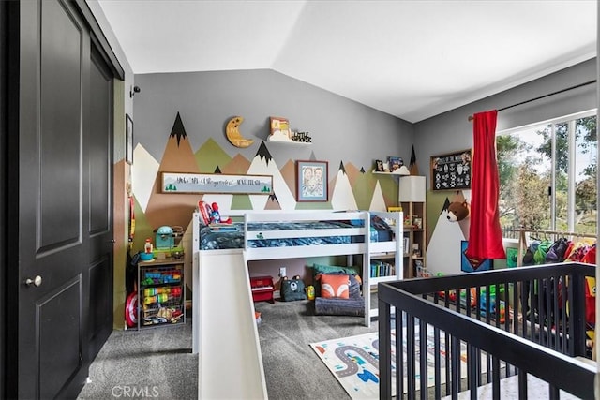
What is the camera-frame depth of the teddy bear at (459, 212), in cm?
344.3
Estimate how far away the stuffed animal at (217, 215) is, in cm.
301.5
